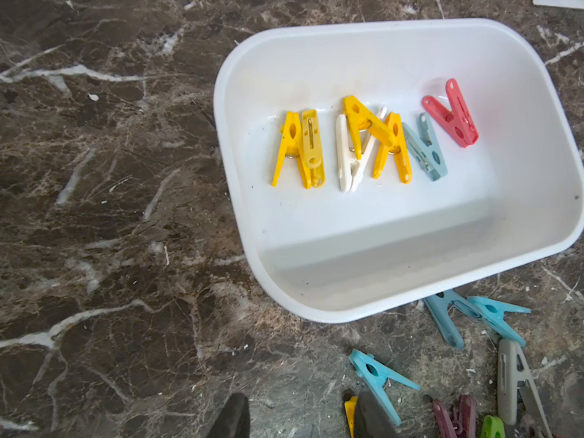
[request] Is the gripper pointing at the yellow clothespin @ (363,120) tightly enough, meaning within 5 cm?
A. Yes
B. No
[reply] B
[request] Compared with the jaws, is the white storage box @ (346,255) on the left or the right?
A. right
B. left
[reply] A
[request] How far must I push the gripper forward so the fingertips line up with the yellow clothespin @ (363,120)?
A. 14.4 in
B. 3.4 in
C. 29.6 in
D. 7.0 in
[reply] D
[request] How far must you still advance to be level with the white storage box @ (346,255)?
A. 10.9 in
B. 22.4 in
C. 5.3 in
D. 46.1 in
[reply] C
